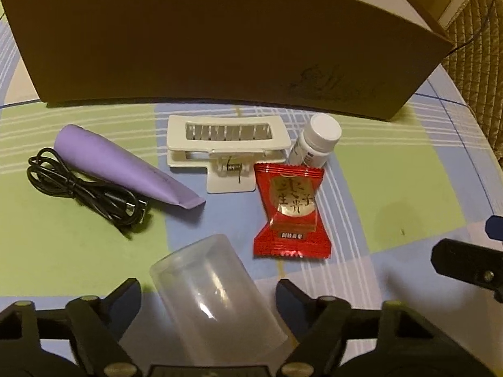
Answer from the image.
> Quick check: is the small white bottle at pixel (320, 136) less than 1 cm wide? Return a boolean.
False
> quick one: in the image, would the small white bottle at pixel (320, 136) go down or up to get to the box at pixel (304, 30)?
up
